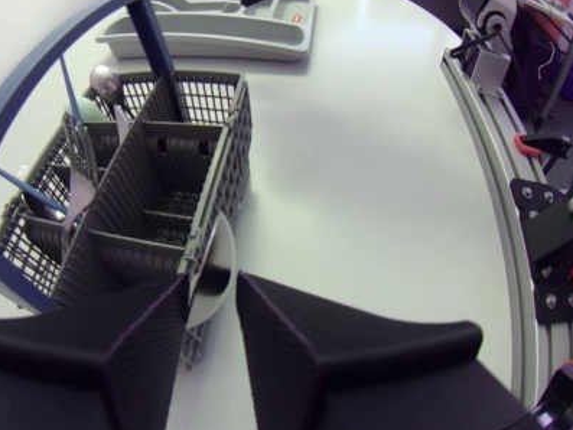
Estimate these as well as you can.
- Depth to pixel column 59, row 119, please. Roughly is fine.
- approximately 40cm
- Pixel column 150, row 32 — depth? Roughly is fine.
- approximately 21cm
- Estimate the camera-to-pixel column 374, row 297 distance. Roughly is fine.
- approximately 28cm
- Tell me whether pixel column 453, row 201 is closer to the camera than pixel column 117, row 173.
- nope
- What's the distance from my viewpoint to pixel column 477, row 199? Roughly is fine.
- approximately 34cm
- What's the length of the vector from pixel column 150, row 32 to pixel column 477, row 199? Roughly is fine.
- approximately 37cm
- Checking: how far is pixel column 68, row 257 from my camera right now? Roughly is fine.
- approximately 16cm
